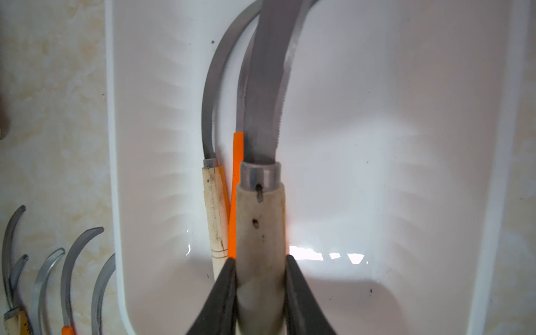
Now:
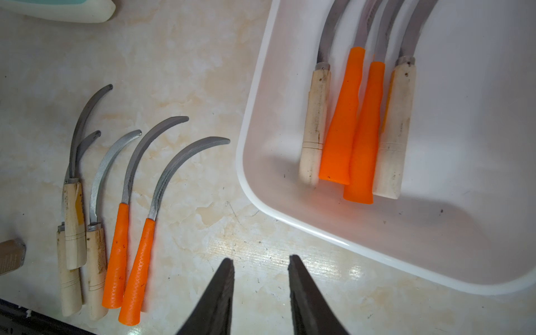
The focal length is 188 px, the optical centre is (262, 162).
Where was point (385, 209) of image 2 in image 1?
hidden
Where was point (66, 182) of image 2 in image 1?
[5, 319]
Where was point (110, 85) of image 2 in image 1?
[23, 206]
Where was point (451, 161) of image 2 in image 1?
[367, 236]
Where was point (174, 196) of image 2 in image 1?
[111, 311]
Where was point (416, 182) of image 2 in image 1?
[337, 264]
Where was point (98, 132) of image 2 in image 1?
[25, 256]
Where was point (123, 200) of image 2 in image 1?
[65, 323]
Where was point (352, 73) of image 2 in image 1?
[239, 164]
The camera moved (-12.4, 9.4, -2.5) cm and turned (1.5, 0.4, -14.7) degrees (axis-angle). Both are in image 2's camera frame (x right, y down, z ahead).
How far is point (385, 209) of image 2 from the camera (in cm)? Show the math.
In image 1: hidden, so can't triangulate
Depth by eye ≈ 21.5 cm
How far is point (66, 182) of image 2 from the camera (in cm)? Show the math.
In image 1: (5, 319)
Lens distortion: small, but non-square pixels can throw off triangulation
Depth by eye ≈ 31.0 cm
